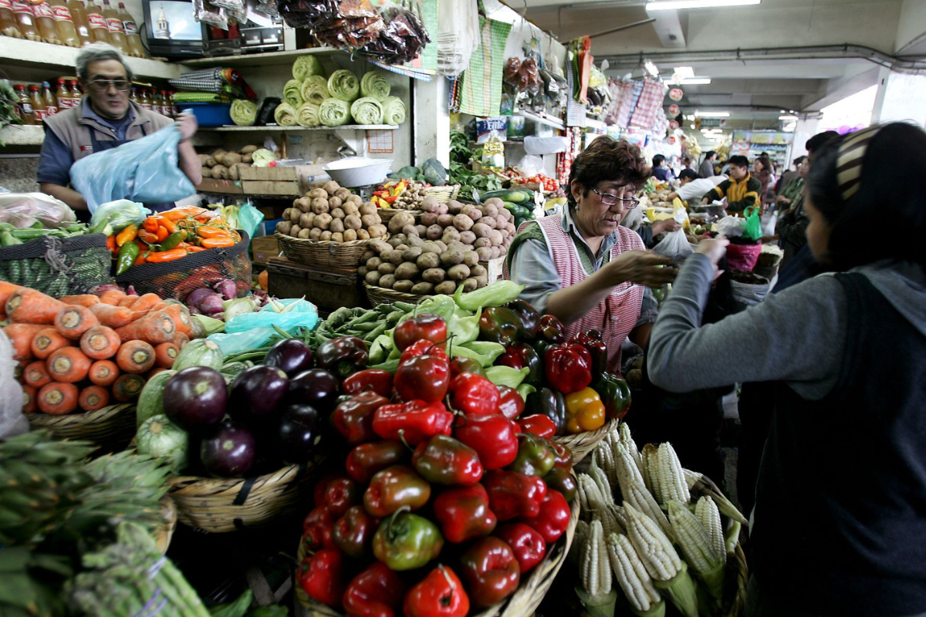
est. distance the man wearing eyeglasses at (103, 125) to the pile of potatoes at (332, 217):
0.9m.
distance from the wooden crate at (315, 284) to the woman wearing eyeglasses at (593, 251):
1.5m.
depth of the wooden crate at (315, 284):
2.7m.
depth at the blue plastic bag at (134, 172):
2.3m.
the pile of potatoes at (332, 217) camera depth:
2.8m.
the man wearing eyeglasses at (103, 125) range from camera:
2.3m.
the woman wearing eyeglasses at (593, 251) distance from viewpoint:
1.7m.
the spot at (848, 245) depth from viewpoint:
1.0m.
